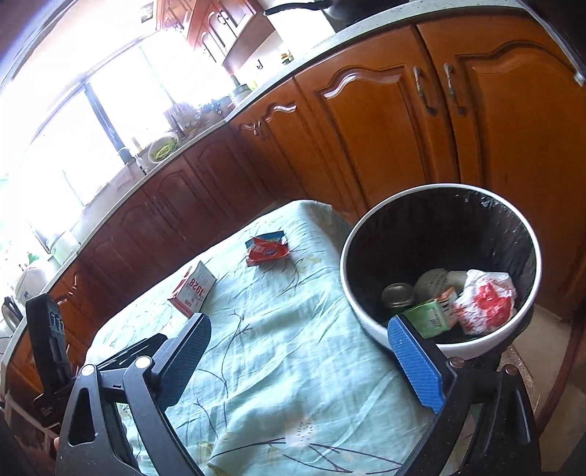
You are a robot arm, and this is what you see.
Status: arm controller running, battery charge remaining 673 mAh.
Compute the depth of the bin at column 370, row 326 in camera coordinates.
0.16 m.
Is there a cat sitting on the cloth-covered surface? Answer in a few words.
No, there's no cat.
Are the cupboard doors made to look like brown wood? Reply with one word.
Yes
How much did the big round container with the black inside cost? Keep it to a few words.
Can't tell from the photo.
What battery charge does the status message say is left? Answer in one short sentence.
The battery has 673 mAh remaining.
